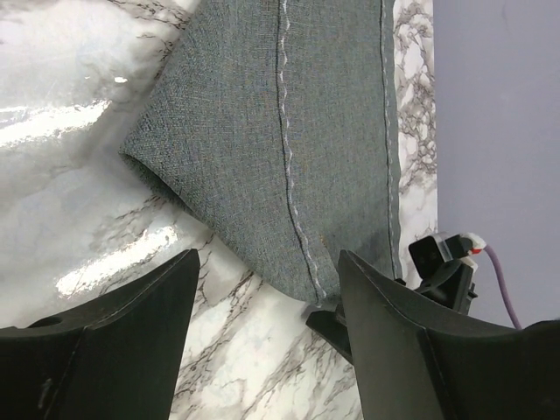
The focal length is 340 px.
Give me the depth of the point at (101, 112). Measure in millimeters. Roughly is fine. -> Roughly 169 millimetres.
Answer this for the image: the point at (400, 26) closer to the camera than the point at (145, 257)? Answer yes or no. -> No.
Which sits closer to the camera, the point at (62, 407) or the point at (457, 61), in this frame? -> The point at (62, 407).
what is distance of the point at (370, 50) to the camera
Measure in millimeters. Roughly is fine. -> Roughly 341 millimetres.
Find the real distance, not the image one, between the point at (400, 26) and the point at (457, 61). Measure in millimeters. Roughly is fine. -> Roughly 145 millimetres.
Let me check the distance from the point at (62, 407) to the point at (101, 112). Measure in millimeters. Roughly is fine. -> Roughly 147 millimetres.
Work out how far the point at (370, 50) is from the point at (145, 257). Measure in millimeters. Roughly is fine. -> Roughly 290 millimetres.
